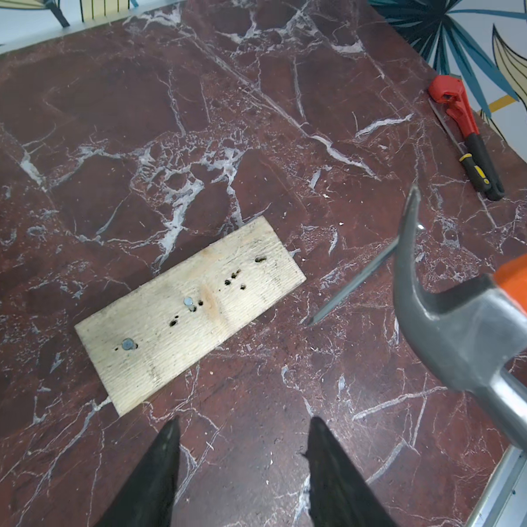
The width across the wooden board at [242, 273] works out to 8 centimetres.
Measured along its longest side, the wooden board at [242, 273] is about 20 centimetres.
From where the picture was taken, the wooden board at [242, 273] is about 29 centimetres away.
